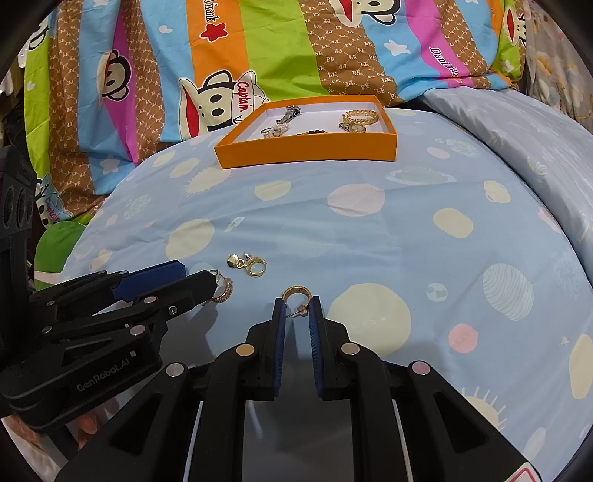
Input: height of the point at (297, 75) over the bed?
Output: 2.4 inches.
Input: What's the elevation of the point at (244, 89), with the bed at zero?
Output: 2.2 inches.
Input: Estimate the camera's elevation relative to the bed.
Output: 4.8 inches.
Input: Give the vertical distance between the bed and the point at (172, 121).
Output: 1.6 inches.
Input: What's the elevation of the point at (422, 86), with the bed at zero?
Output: 1.6 inches.
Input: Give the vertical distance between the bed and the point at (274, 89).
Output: 1.6 inches.
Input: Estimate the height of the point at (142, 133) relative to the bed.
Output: 1.9 inches.
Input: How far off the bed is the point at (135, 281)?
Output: 1.2 inches.
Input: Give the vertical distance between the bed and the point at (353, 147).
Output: 0.6 inches.
